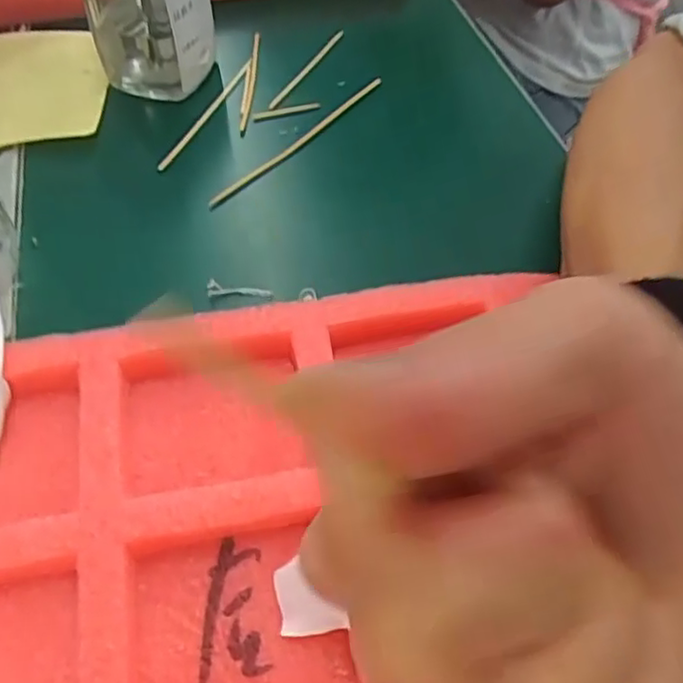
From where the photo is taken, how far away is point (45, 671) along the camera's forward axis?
200 millimetres

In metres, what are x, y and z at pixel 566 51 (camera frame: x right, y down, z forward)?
(0.244, -0.316, 0.699)

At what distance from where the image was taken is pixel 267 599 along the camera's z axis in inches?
8.39

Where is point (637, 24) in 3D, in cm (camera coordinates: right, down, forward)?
(33.2, -35.7, 72.5)

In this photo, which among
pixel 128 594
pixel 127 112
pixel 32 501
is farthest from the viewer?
pixel 127 112

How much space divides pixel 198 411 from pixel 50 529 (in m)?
0.064

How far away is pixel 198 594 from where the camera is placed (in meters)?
0.214

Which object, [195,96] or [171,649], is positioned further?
[195,96]

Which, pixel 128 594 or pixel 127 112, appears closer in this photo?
pixel 128 594

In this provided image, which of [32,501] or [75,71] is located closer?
[32,501]

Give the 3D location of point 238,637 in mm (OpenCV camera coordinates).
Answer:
(-32, 91, 207)

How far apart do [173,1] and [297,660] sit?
32.0 centimetres

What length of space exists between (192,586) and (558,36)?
0.681m

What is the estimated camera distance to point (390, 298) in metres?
0.264

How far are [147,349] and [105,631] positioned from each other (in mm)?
96

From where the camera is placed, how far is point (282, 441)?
24.3 cm

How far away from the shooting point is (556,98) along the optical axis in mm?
734

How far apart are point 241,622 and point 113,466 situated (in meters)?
0.065

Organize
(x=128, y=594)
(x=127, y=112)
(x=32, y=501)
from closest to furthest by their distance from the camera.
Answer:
(x=128, y=594)
(x=32, y=501)
(x=127, y=112)

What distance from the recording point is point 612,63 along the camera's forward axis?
729mm

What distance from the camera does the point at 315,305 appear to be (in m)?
0.258

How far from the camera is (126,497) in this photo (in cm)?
21.6

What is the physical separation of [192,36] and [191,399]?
0.761 feet
